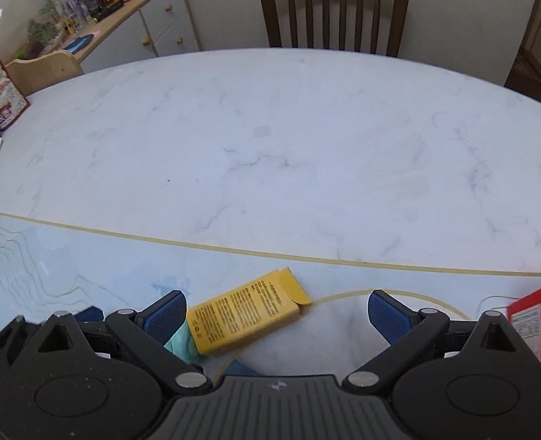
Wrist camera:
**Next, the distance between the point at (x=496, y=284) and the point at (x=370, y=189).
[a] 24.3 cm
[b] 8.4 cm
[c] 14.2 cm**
[c]

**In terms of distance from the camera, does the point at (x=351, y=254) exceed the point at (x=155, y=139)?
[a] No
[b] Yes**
[a]

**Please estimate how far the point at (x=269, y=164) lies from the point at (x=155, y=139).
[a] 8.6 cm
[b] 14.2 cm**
[b]

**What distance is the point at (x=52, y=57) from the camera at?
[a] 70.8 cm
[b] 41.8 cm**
[b]

